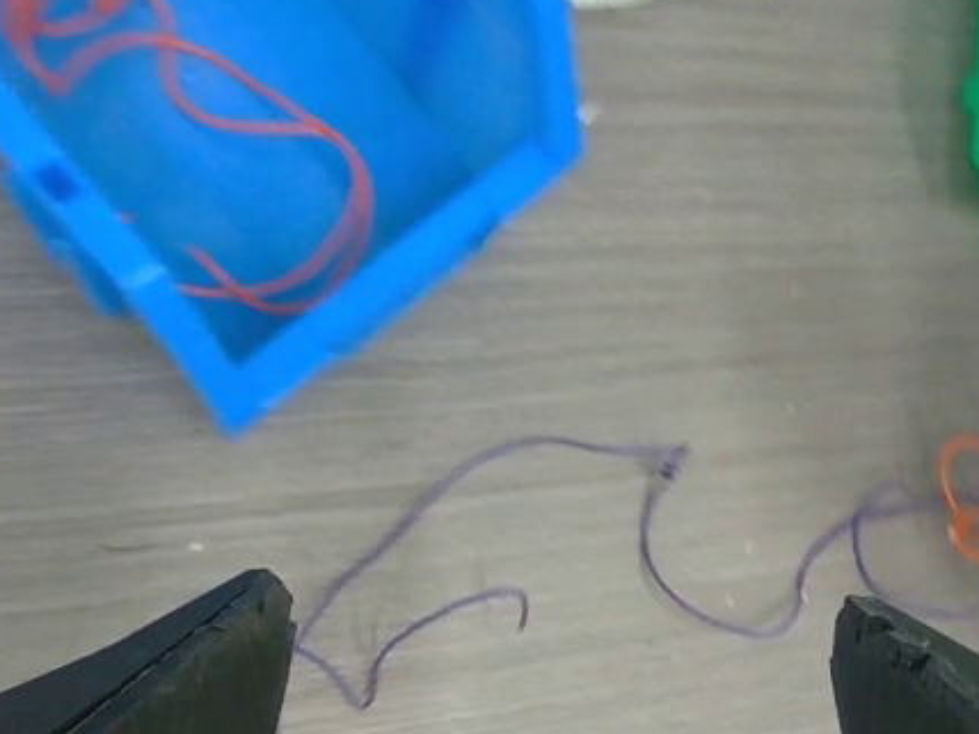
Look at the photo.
- What lateral correction lines the TCP up with the blue bin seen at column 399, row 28 (cm)? No need to be exact. Digits only. Count right as positive.
= -6
- Along the gripper's pointing direction, how far is the fingertip plane from the blue bin (cm)? No need to be exact. Digits only.
= 26
